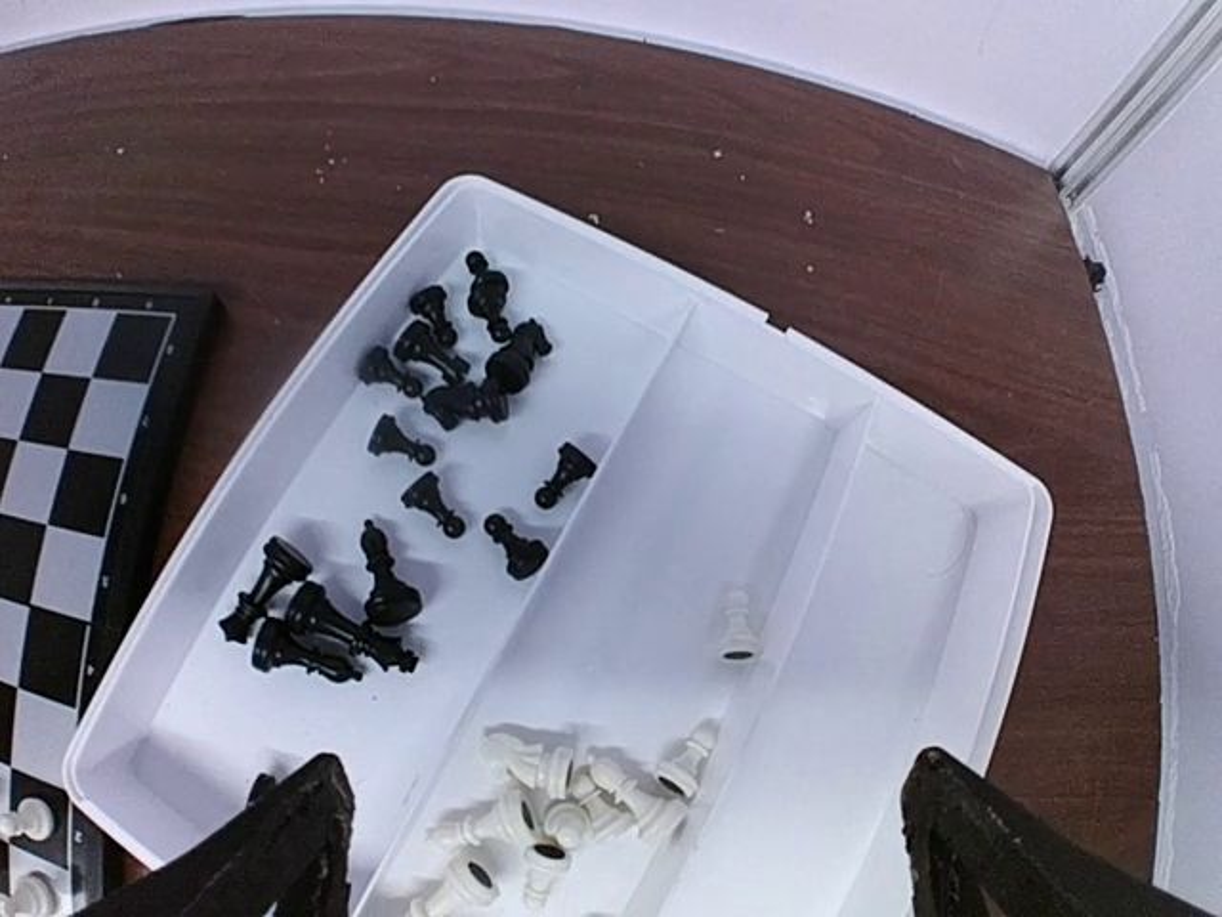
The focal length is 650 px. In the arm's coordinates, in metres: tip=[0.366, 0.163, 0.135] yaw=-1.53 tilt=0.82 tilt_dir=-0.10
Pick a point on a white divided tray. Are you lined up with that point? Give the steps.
White divided tray: at (766, 469)
Where the gripper would land, going straight down: (578, 754)
Error right in the picture: about 0.072 m
Error up in the picture: about 0.106 m
Picture right, in the arm's axes = (cos(yaw), sin(yaw)) = (cos(-1.53), sin(-1.53)) = (0.041, -0.999)
Picture up, in the arm's axes = (-sin(yaw), cos(yaw)) = (0.999, 0.041)
Move = error right * picture right + error up * picture up = 0.072 * (0.041, -0.999) + 0.106 * (0.999, 0.041) = (0.109, -0.068) m
New position = tip + move = (0.366, 0.163) + (0.109, -0.068) = (0.475, 0.095) m
Length of the move = sqrt(0.109^2 + (-0.068)^2) = 0.128 m
Lined up (within 0.02 m)? 0.128 >= 0.02, so no
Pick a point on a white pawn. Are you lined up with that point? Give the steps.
White pawn: at (655, 812)
Where the gripper would land, going straight down: (578, 754)
Error right in the picture: about 0.023 m
Error up in the picture: about -0.019 m
Picture right, in the arm's axes = (cos(yaw), sin(yaw)) = (cos(-1.53), sin(-1.53)) = (0.041, -0.999)
Picture up, in the arm's axes = (-sin(yaw), cos(yaw)) = (0.999, 0.041)
Move = error right * picture right + error up * picture up = 0.023 * (0.041, -0.999) + (-0.019) * (0.999, 0.041) = (-0.018, -0.024) m
New position = tip + move = (0.366, 0.163) + (-0.018, -0.024) = (0.348, 0.139) m
Length of the move = sqrt((-0.018)^2 + (-0.024)^2) = 0.030 m
Lined up (within 0.02 m)? 0.030 >= 0.02, so no
